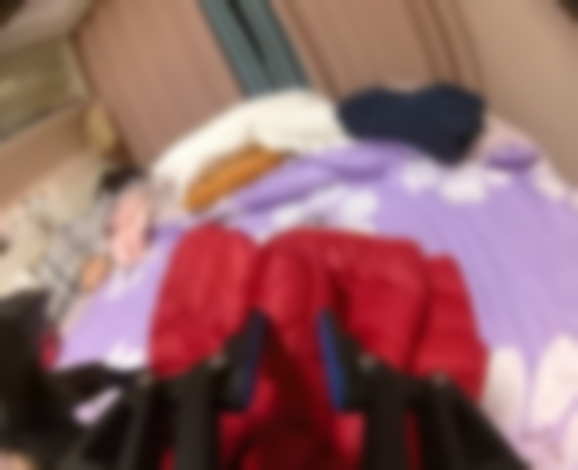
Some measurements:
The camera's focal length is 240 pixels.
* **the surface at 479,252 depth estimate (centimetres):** 20.6
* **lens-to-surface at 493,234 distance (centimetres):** 21.3
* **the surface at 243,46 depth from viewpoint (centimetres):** 89.8
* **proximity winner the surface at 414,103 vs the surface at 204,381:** surface at 204,381
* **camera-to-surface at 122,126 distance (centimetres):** 120.2
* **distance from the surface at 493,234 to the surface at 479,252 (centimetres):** 3.9
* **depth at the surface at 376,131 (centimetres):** 41.0
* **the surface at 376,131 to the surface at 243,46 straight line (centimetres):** 93.5
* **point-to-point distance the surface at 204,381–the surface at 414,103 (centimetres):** 46.7
